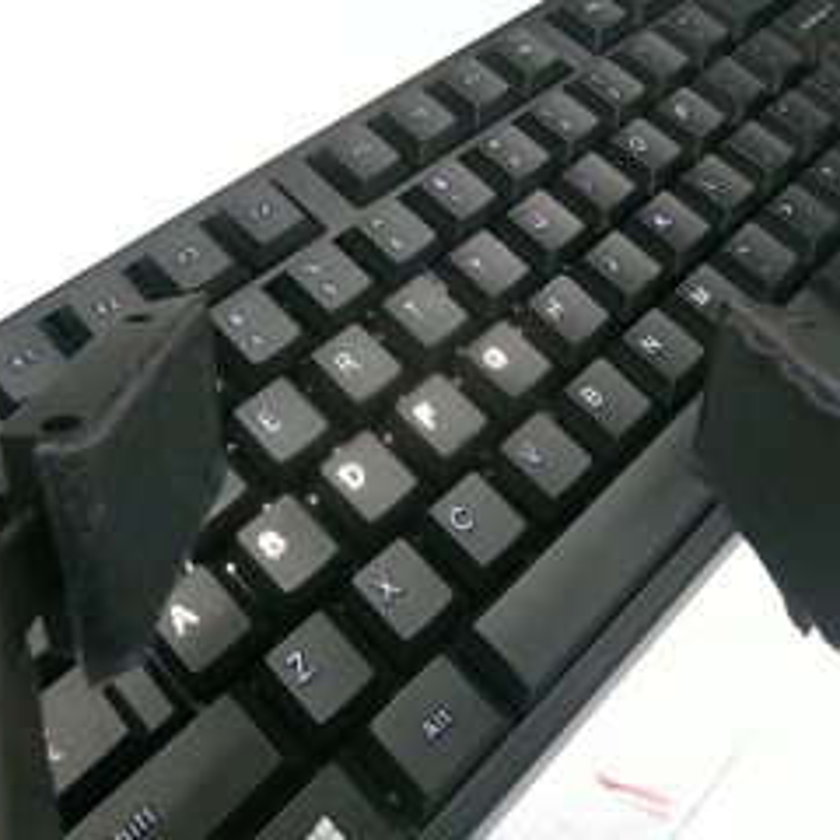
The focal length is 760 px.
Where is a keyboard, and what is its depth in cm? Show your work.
Position in the image: (467, 271)
Edge pixels: (347, 121), (649, 626)
Span in pixels = sqrt((649 - 347)^2 + (626 - 121)^2) = 588 px
True span ≈ 12.9 cm
Distance = focal length * true span / span in pixels = 760 * 12.9 / 588 = 16.7 cm
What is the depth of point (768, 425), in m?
0.09
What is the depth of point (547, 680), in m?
0.13
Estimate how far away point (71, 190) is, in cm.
18.6
